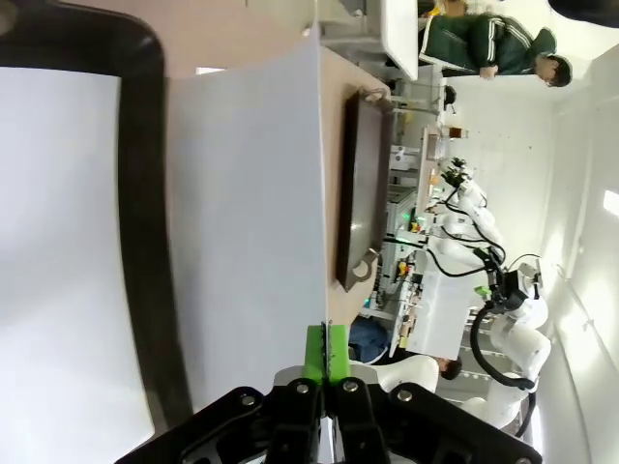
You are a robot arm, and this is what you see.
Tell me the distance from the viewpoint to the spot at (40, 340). 0.16m
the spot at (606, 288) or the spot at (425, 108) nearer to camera The spot at (606, 288)
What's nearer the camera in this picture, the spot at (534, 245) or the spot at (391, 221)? The spot at (391, 221)
